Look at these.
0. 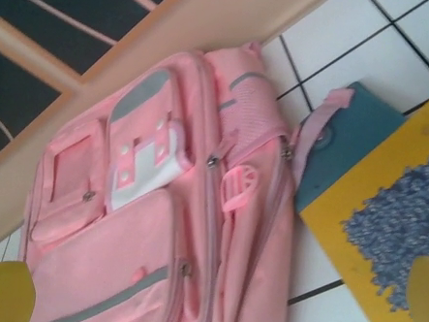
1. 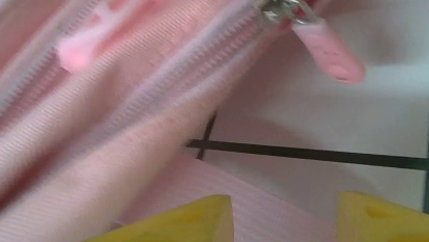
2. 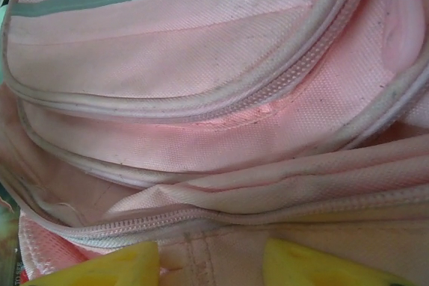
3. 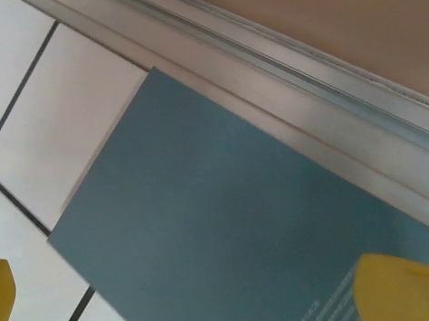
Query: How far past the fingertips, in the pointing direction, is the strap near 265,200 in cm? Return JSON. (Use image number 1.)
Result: {"estimate_cm": 4.7}
